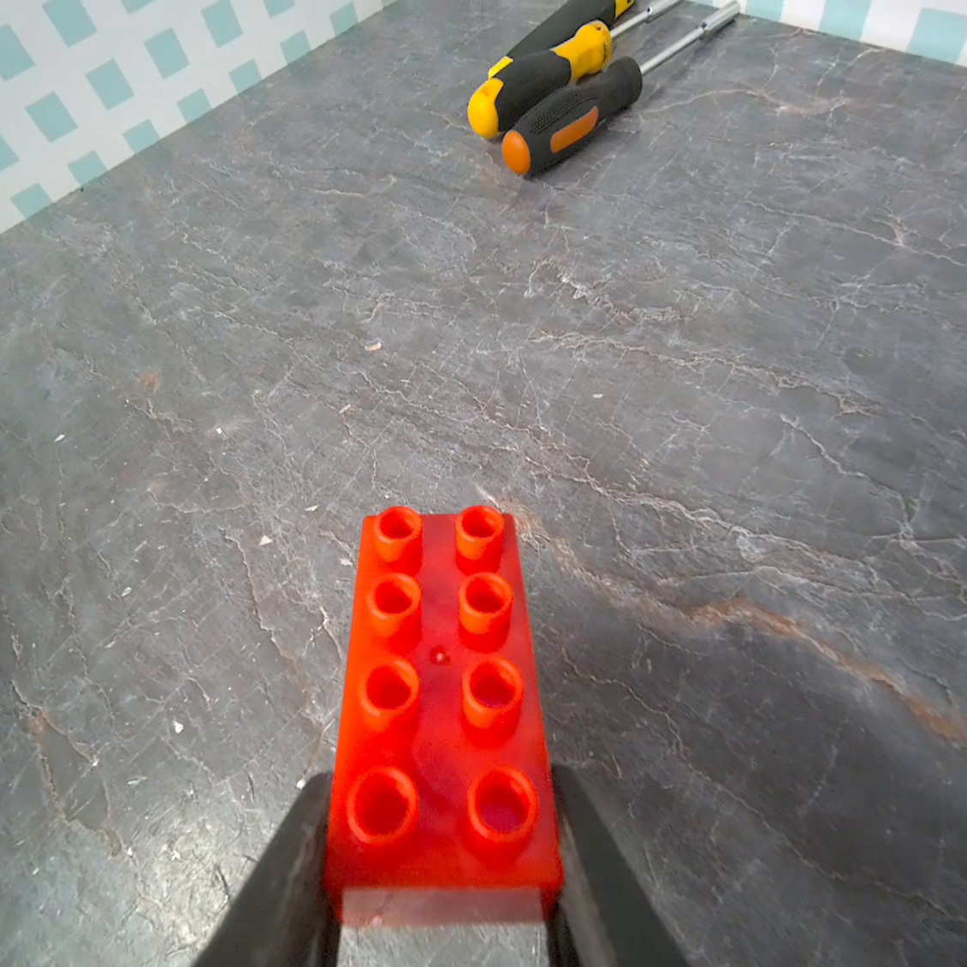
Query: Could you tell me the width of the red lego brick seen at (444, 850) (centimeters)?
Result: 3 centimeters
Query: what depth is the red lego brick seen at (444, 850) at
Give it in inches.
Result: 3 inches
